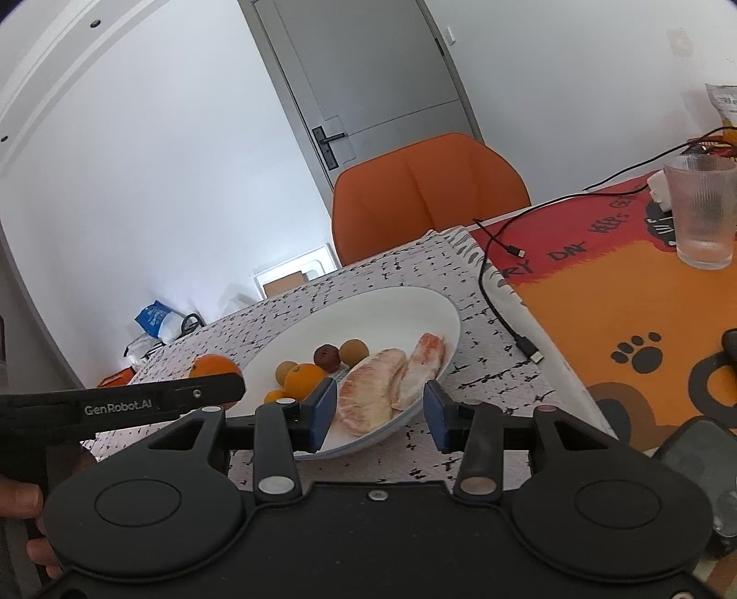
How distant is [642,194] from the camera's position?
0.408m

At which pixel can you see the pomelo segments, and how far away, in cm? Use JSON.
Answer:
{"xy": [376, 396], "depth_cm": 23.6}

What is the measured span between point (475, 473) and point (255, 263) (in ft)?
6.261

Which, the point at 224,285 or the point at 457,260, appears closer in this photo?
the point at 457,260

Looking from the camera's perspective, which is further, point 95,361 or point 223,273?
point 95,361

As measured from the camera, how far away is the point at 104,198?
5.091 feet

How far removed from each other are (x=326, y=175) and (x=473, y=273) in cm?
144.6

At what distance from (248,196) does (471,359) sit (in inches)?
67.28

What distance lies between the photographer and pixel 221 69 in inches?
52.98

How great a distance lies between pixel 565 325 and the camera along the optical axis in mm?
253

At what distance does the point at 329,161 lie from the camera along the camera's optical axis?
1.603m

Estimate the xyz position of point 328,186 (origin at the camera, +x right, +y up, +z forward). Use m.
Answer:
(-0.256, 0.597, 1.655)

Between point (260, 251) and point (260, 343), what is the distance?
4.850 ft

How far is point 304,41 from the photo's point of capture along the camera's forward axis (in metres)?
1.325

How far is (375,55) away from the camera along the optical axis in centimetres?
138.0

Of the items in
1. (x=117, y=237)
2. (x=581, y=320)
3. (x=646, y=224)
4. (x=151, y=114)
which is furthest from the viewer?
(x=117, y=237)

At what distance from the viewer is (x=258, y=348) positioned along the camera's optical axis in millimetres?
426

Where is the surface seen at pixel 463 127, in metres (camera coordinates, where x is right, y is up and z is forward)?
(0.428, 0.902, 1.550)
